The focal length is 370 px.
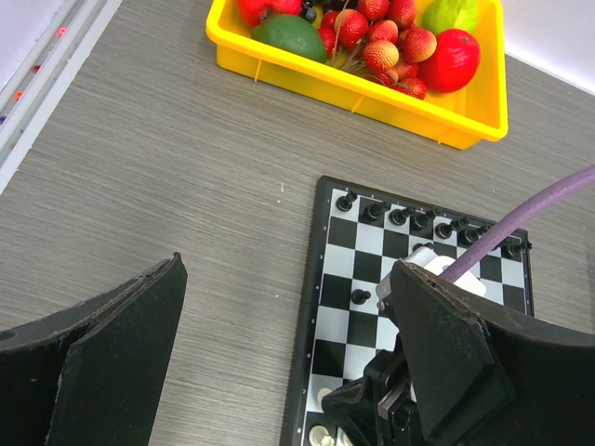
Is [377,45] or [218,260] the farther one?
[377,45]

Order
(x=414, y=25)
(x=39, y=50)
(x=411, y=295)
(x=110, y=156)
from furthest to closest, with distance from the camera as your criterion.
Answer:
1. (x=414, y=25)
2. (x=39, y=50)
3. (x=110, y=156)
4. (x=411, y=295)

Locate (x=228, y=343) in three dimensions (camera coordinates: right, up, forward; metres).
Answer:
(-0.064, -0.109, 0.336)

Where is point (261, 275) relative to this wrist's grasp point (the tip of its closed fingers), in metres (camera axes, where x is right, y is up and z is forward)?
(-0.033, -0.032, 0.215)

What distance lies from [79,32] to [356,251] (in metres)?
0.387

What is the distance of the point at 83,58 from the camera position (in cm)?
38.4

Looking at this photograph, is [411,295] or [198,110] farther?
[198,110]

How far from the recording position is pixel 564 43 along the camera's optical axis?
0.565 metres

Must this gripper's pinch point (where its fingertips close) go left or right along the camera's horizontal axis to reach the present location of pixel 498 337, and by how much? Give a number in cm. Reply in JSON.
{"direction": "right", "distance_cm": 4.5}

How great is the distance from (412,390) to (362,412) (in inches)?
2.87

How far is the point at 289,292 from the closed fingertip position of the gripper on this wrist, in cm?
22.3

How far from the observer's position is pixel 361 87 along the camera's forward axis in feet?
1.301

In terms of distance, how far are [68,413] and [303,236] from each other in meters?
0.324

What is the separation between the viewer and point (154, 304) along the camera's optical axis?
11.4cm

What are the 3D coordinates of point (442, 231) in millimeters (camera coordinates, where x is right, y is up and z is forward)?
(162, -8, 410)

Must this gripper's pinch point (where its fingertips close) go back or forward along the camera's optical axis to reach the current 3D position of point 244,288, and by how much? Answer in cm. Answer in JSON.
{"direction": "forward", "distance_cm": 20.6}

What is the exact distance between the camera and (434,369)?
107 mm

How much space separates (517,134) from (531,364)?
1.857 feet

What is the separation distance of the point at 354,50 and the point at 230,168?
21.7cm

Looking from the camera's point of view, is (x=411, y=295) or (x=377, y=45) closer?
(x=411, y=295)

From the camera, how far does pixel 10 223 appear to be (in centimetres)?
31.7

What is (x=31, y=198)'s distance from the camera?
32.8 centimetres

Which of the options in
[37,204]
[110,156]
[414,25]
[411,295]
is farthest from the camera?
[414,25]

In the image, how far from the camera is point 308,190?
1.336ft

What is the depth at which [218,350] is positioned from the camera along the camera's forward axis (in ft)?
1.089

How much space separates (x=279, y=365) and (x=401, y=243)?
0.593ft

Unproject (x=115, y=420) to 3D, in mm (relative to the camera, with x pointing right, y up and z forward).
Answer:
(-45, -48, 89)
